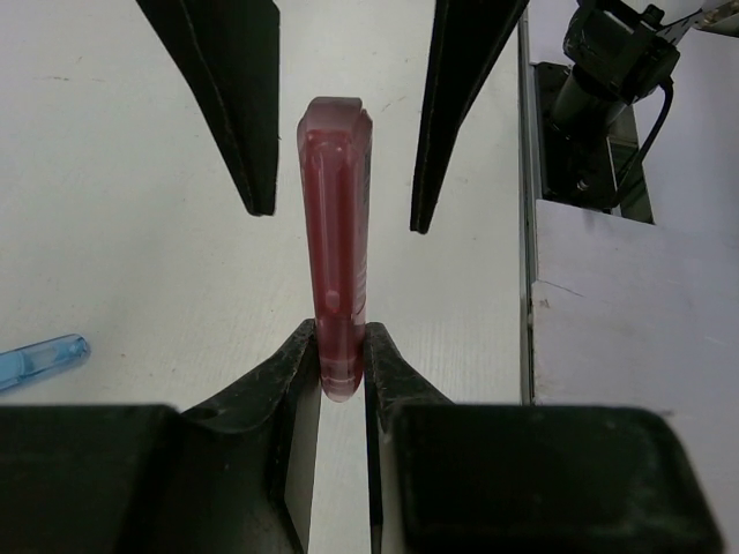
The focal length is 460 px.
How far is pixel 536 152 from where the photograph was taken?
456mm

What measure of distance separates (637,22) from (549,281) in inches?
8.31

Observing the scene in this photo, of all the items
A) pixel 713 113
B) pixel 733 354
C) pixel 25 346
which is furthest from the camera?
pixel 713 113

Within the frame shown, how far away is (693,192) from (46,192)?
61.7cm

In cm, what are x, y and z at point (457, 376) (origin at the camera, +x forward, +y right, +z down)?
(34.1, 7.3, 7.2)

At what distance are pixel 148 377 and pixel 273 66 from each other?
0.26 m

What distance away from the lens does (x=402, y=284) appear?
37.4 centimetres

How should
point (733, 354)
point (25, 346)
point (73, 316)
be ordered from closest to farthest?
point (25, 346) → point (73, 316) → point (733, 354)

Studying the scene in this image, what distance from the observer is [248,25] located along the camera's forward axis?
0.353 feet

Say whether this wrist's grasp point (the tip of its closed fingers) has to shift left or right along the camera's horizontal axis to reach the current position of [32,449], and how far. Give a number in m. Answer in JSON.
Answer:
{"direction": "left", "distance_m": 0.019}

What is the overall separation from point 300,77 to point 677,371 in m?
0.45

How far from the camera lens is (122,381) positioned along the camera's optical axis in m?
0.32

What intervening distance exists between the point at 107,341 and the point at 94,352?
0.01m

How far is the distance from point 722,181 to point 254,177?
1.786ft

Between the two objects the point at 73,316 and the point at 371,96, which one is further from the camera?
the point at 371,96

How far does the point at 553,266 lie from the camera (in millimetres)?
394

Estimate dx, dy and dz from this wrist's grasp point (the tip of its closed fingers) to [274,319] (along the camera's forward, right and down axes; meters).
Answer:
(0.200, -0.061, 0.012)

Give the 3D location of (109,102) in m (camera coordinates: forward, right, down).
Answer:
(0.440, -0.247, -0.176)

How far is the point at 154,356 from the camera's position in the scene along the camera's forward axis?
0.33 meters

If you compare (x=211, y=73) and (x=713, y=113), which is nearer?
(x=211, y=73)

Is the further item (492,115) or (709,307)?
(492,115)

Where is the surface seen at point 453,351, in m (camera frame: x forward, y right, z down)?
(0.350, 0.071, 0.054)

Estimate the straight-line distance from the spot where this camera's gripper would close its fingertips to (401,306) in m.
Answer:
0.22

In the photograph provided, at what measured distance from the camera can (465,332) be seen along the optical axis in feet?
1.18

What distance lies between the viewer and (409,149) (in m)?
0.45

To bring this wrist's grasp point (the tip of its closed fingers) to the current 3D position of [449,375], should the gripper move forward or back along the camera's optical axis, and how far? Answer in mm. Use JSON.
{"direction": "forward", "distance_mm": 191}

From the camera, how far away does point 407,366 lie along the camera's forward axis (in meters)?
0.10
